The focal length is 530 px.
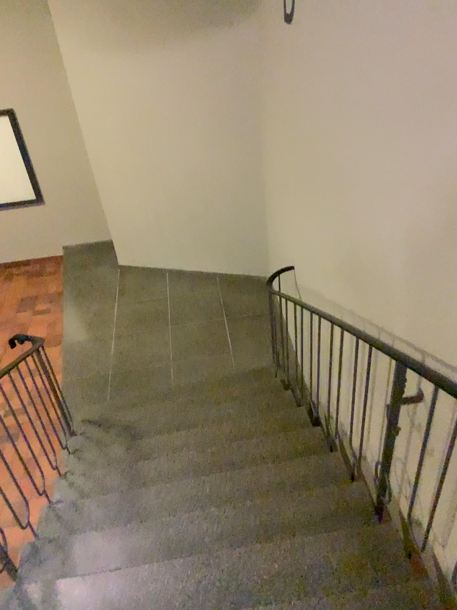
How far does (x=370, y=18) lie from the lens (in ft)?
6.16

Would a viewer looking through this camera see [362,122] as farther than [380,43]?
Yes

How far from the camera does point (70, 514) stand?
105 inches

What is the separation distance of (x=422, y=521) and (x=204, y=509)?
99 centimetres

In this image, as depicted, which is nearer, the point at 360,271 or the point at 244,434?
the point at 360,271

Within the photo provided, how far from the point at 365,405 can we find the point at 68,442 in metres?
2.17

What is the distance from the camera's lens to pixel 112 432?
375 centimetres

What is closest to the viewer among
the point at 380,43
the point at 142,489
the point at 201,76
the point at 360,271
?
the point at 380,43

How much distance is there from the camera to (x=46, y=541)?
243cm

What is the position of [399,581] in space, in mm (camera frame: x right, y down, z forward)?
(612, 984, 1893)

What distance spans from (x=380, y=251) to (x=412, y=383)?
55cm

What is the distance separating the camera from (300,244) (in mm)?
3744

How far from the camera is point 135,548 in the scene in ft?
7.48

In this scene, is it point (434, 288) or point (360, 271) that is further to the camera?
point (360, 271)

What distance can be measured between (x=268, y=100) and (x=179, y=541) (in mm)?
3224

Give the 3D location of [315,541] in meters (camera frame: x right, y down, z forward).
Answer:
(0.36, 0.98, 2.19)

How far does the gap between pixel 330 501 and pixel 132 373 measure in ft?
9.31

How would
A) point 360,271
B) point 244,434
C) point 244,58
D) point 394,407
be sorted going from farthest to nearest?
point 244,58
point 244,434
point 360,271
point 394,407

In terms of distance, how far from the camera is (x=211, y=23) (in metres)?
4.41

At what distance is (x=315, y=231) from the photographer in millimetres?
3268

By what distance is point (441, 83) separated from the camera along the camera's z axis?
56.8 inches

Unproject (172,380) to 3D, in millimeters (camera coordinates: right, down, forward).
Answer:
(-496, 666, 4657)

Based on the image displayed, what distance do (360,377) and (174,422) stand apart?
5.39 ft
